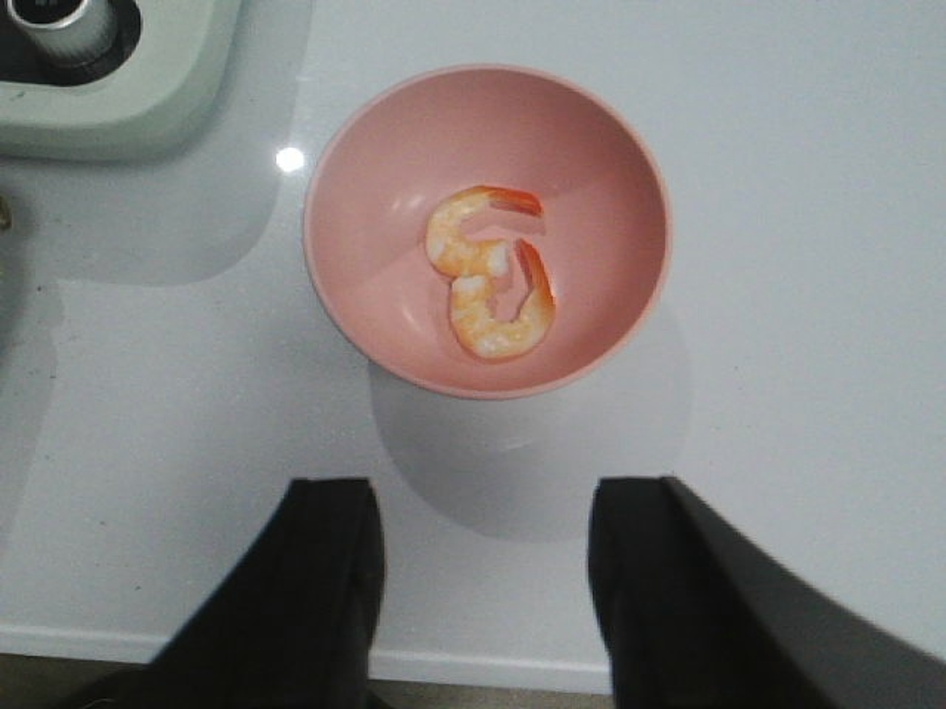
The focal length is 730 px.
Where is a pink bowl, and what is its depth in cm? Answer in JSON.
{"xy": [454, 129], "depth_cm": 30.4}
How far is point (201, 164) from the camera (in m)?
0.339
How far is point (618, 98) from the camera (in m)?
0.358
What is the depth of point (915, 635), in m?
0.285
